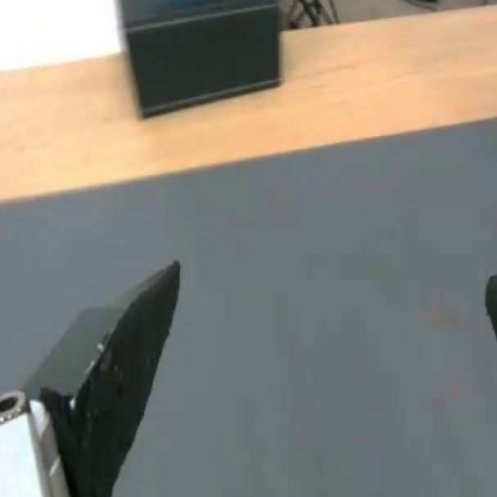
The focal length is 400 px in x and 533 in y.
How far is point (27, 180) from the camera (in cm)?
46.8
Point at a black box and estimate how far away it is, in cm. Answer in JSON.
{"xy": [199, 46], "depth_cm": 50.3}
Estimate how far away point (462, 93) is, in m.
0.558
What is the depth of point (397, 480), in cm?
30.2
